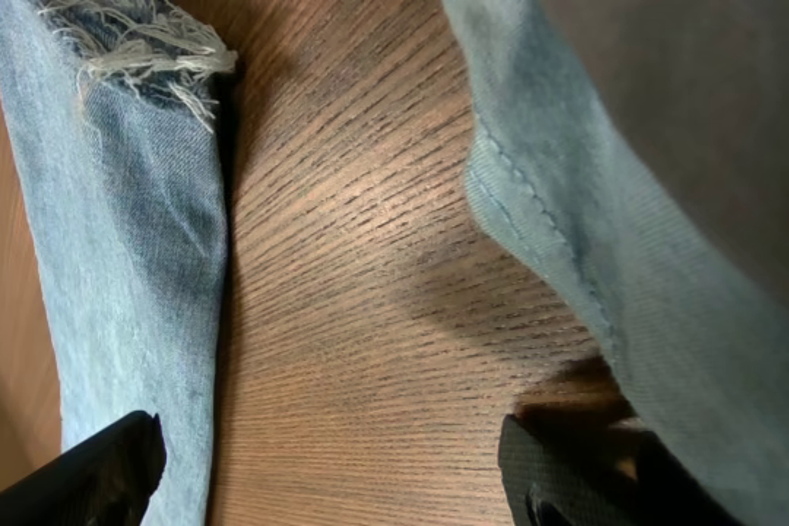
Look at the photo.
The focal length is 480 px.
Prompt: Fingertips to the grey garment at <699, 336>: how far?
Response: Roughly 6.4 cm.

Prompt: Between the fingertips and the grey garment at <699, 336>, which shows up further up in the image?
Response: The grey garment at <699, 336>.

